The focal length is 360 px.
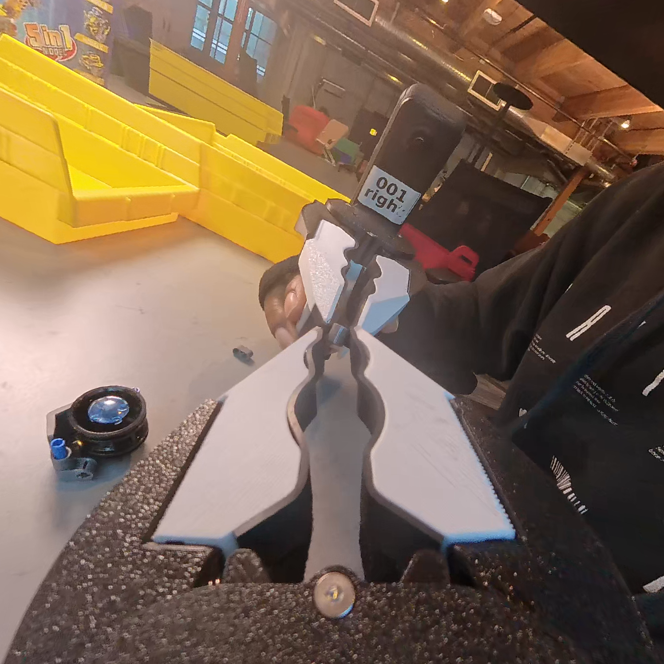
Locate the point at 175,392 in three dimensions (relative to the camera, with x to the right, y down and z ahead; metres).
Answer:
(-0.105, 0.043, 0.242)

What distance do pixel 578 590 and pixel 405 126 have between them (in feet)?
0.826

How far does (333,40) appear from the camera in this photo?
510.1cm

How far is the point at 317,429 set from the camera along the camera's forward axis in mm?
268

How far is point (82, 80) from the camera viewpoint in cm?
46.0

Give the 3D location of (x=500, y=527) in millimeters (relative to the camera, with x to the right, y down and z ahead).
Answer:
(31, 36, 61)

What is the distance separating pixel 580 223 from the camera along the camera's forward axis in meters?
0.345

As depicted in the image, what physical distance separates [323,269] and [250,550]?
141mm

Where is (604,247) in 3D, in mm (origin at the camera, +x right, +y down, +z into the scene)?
(229, -68, 302)

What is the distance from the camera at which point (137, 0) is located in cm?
377.5

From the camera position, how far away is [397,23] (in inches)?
206.87

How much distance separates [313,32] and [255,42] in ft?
2.548

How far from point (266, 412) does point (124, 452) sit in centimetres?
12.1

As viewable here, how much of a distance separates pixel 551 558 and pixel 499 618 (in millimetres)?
18

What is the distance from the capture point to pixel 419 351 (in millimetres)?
404

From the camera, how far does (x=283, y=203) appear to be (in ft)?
1.599

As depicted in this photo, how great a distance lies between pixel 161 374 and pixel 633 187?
41.3cm

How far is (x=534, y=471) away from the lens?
0.072 m
